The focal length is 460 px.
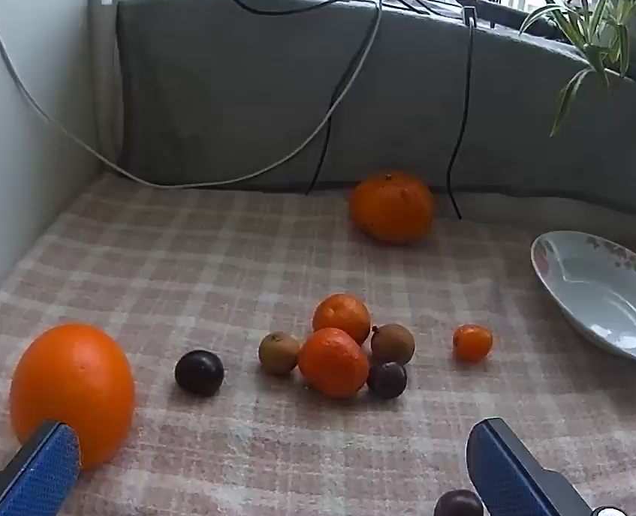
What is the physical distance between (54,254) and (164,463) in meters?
0.218

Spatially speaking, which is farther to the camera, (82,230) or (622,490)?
(82,230)

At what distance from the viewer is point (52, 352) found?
0.602 ft

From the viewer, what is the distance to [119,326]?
0.931ft

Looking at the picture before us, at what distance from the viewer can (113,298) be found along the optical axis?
1.008 feet

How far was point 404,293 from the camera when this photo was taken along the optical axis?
0.353 metres

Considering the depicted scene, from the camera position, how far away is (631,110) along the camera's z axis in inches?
16.09

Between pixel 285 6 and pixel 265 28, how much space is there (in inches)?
1.15

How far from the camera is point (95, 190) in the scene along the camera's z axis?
425 millimetres

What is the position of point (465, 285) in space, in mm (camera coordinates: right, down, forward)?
(123, 21, 370)

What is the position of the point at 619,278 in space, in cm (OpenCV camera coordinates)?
(29.8, 1.5, 38.5)

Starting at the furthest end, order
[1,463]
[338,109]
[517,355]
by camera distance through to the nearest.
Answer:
1. [338,109]
2. [517,355]
3. [1,463]

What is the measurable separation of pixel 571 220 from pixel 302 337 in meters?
0.375

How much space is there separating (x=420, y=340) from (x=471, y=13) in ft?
1.040

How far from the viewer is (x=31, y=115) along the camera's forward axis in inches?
12.63

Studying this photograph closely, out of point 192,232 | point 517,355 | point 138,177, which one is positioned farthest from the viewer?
point 138,177

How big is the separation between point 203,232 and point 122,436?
0.223 m

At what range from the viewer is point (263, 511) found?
192 millimetres

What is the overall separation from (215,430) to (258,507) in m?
0.051

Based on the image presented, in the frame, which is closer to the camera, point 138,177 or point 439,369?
point 439,369

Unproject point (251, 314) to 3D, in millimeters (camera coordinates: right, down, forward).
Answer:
(-46, 39, 312)

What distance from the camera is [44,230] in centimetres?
36.5

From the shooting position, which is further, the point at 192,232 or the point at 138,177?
the point at 138,177
